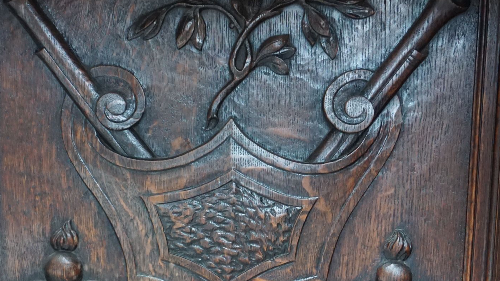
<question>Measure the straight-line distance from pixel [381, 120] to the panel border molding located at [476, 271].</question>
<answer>They're about 11 centimetres apart.</answer>
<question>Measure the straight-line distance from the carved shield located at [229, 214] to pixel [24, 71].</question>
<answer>They're about 16 centimetres apart.</answer>
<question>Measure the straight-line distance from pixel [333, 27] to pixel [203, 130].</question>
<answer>They're about 10 centimetres apart.</answer>
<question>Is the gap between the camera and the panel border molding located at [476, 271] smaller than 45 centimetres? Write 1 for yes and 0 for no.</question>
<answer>0</answer>
